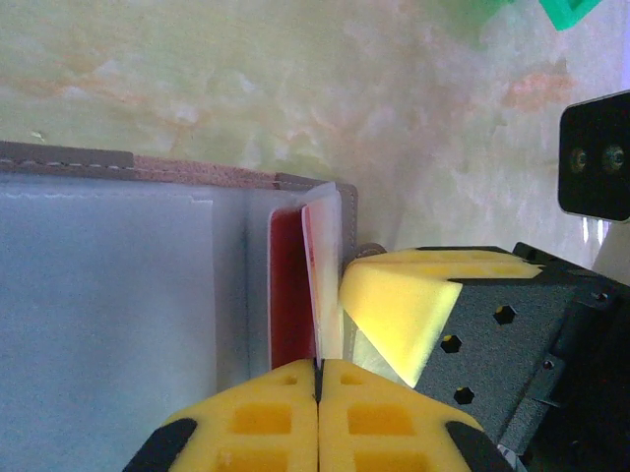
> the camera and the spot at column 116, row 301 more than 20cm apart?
No
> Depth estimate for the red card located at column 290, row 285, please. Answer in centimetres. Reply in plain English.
The z-distance from the camera to the red card located at column 290, row 285 is 11.5cm.
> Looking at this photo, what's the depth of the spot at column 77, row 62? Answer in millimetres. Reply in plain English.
The distance between the lens and the spot at column 77, row 62 is 89mm.
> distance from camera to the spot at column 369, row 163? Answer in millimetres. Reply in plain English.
The spot at column 369, row 163 sits 166mm from the camera.
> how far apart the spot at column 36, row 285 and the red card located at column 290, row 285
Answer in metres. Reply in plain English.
distance from the spot at column 36, row 285 to the red card located at column 290, row 285 is roughly 0.062m
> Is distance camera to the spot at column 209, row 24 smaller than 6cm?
No
